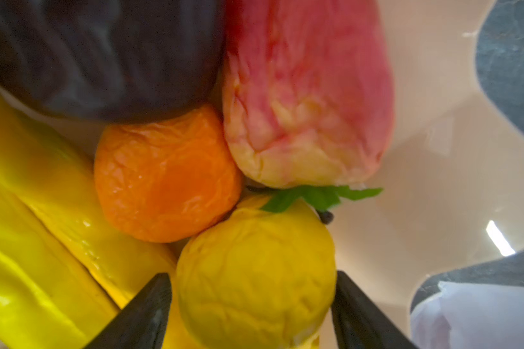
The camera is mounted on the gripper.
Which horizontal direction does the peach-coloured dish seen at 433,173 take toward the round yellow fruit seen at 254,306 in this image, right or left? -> Left.
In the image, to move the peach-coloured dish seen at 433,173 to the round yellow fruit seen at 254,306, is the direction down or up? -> Down.
